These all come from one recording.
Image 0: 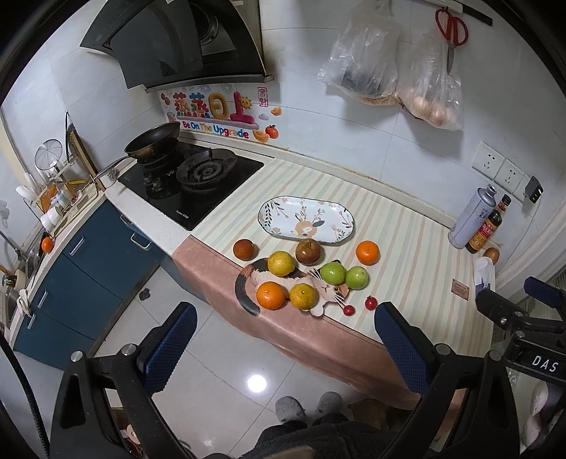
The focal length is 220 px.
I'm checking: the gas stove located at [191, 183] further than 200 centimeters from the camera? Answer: No
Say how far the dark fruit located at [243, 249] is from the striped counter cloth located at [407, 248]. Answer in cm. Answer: 46.8 centimeters
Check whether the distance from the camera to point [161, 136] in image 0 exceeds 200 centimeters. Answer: No
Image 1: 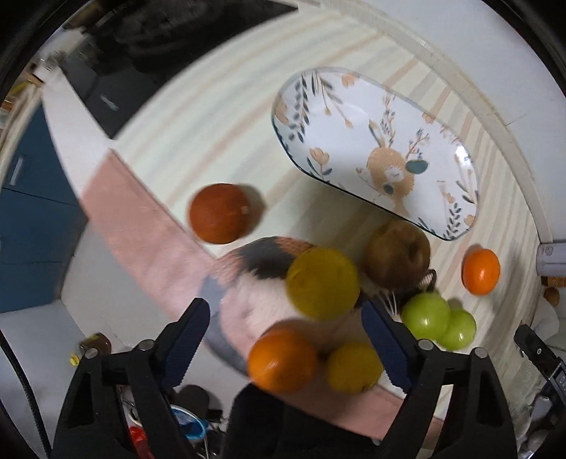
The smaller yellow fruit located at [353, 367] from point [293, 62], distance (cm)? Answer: 36.2 centimeters
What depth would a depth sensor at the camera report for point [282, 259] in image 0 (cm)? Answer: 50.7 centimeters
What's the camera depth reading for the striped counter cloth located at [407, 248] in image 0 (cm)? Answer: 57.8 centimeters
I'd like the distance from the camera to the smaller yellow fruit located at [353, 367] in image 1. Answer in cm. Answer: 16.2 centimeters
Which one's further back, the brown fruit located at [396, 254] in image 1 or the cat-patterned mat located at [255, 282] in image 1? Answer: The cat-patterned mat
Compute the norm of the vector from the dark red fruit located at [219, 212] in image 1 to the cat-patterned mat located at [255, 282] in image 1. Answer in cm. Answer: 8.2 centimeters
